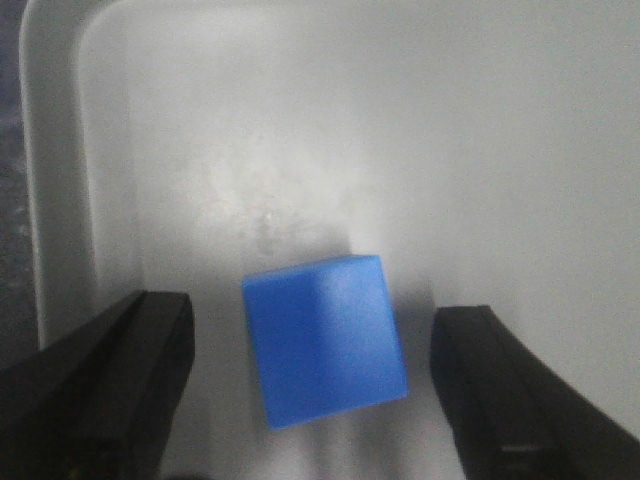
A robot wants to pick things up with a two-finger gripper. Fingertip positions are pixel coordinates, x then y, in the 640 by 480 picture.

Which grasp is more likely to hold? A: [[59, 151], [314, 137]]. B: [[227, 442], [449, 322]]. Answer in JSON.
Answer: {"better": "B", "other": "misses"}

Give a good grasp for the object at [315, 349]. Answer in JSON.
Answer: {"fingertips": [[220, 346], [417, 304]]}

